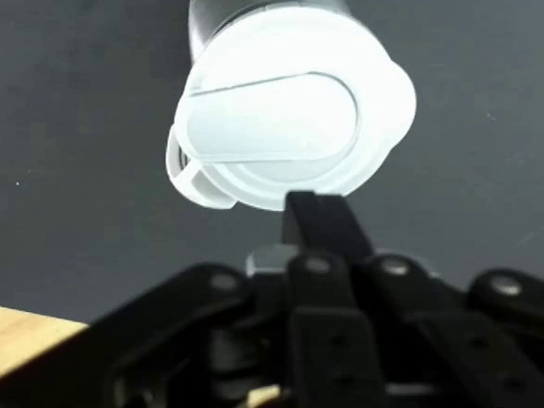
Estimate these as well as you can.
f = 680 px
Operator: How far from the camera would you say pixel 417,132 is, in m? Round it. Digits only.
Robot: 0.54
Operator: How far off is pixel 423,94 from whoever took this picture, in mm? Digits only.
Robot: 526
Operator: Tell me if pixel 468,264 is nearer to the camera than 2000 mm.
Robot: Yes.
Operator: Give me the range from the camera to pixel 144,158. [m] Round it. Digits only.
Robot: 0.53
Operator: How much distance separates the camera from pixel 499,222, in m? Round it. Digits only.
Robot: 0.59
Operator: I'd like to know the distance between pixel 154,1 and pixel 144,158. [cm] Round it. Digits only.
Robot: 13
